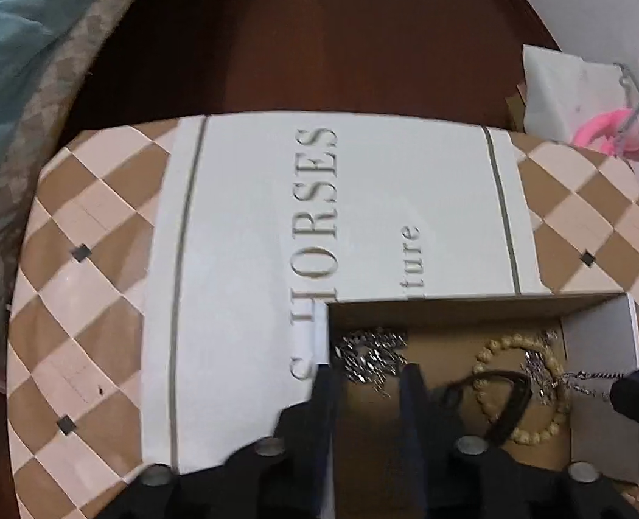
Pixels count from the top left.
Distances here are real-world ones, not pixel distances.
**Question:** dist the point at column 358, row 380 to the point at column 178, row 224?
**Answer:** Approximately 15.4 cm.

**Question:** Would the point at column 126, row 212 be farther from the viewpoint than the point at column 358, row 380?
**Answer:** Yes.

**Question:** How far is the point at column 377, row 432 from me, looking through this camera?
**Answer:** Approximately 20.0 cm.

